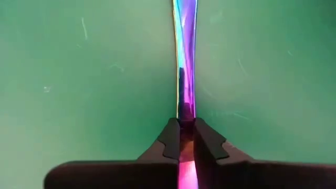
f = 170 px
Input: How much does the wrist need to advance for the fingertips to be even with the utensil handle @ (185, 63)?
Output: Close to 0.3 inches.
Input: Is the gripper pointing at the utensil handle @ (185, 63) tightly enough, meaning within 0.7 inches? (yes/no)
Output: no
